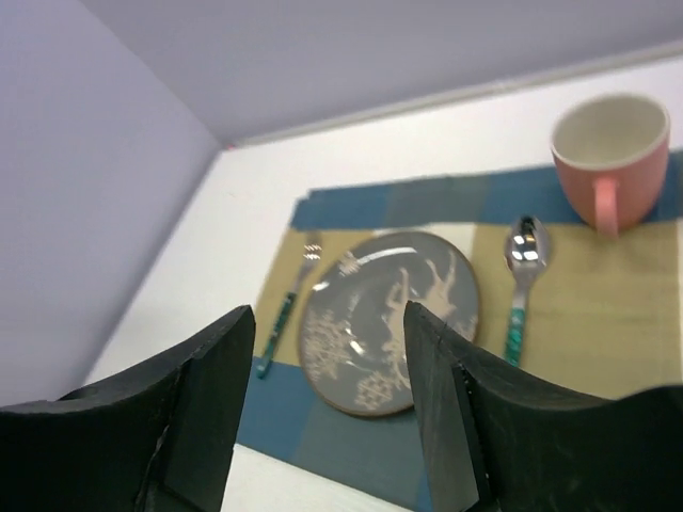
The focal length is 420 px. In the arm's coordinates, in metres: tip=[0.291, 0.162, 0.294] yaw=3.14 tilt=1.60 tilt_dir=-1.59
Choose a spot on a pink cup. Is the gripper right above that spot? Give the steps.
Pink cup: pixel (610, 141)
Going straight down, the gripper lands at: (515, 484)
Gap right in the image ≈ 0.162 m
Gap up in the image ≈ 0.221 m
Image right, in the arm's axes = (cos(yaw), sin(yaw)) = (cos(3.14), sin(3.14)) = (-1.000, 0.002)
Image up, in the arm's axes = (-sin(yaw), cos(yaw)) = (-0.002, -1.000)
Move = gap right × image right + gap up × image up = 0.162 × (-1.000, 0.002) + 0.221 × (-0.002, -1.000) = (-0.162, -0.221) m
Goal = tip + move = (0.291, 0.162) + (-0.162, -0.221) = (0.129, -0.059) m
Distance to move = √((-0.162)² + (-0.221)²) = 0.274 m
Lined up (within 0.02 m)? 0.274 ≥ 0.02, so no
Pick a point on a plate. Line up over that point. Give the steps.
Plate: pixel (352, 346)
Going straight down, the gripper lands at: (515, 484)
Gap right in the image ≈ -0.132 m
Gap up in the image ≈ 0.155 m
Image right, in the arm's axes = (cos(yaw), sin(yaw)) = (cos(3.14), sin(3.14)) = (-1.000, 0.002)
Image up, in the arm's axes = (-sin(yaw), cos(yaw)) = (-0.002, -1.000)
Move = gap right × image right + gap up × image up = -0.132 × (-1.000, 0.002) + 0.155 × (-0.002, -1.000) = (0.132, -0.155) m
Goal = tip + move = (0.291, 0.162) + (0.132, -0.155) = (0.423, 0.007) m
Distance to move = √(0.132² + (-0.155)²) = 0.204 m
Lined up already (within 0.02 m)? 0.204 ≥ 0.02, so no
